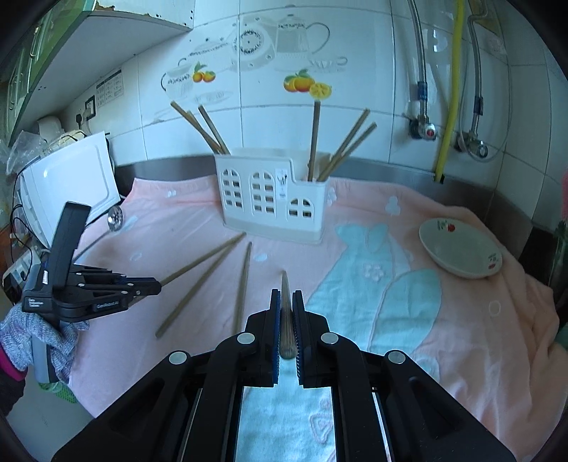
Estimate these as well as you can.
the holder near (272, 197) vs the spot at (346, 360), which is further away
holder near (272, 197)
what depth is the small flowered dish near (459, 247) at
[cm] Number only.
32.7
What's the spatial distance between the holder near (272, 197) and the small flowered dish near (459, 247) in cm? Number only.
37.5
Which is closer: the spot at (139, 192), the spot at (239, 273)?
spot at (239, 273)
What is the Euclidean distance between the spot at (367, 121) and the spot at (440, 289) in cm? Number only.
34.7
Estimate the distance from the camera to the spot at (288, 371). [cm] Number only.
19.0
